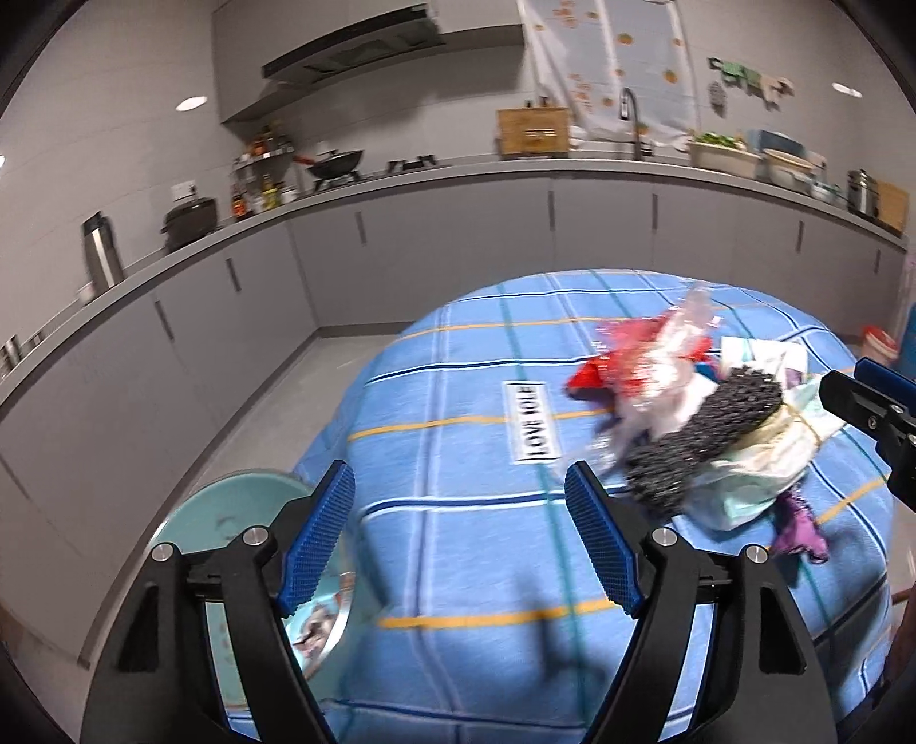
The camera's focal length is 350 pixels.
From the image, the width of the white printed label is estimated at 3.6 cm.
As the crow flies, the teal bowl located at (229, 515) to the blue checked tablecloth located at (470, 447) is 26.0 cm.
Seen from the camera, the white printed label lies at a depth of 27.6 cm.
